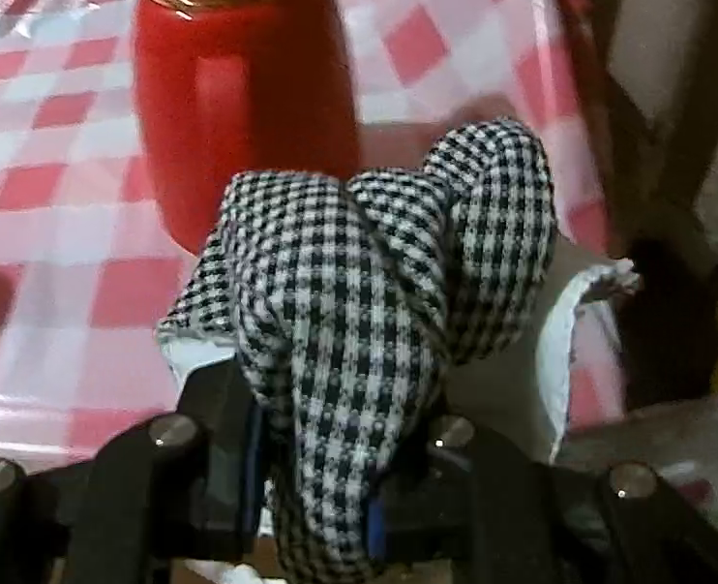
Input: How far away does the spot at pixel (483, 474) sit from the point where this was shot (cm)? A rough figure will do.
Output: 8 cm
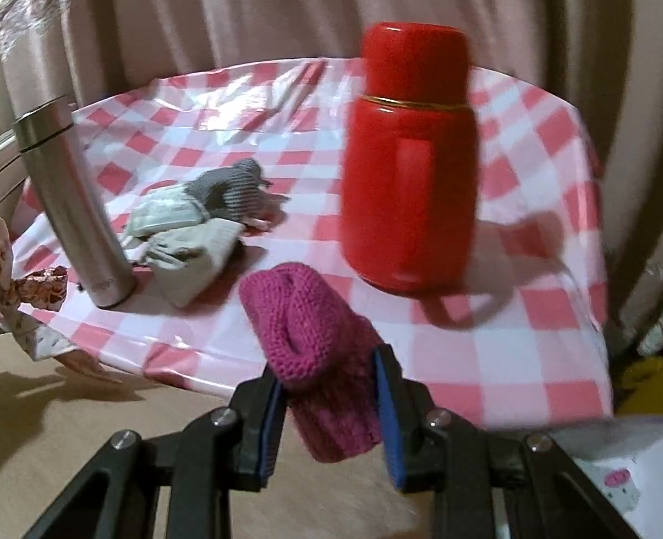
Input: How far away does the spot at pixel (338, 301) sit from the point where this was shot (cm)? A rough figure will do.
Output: 12 cm
